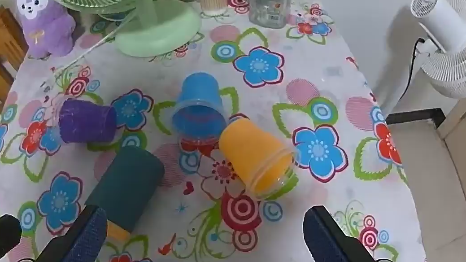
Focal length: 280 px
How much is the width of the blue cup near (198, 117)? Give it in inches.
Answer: 2.5 in
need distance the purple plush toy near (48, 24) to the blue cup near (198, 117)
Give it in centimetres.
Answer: 39.1 cm
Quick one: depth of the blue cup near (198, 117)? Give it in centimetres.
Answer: 36.5 cm
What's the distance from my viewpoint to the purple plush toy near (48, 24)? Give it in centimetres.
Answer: 47.5 cm
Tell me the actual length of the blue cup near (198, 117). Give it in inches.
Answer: 3.7 in
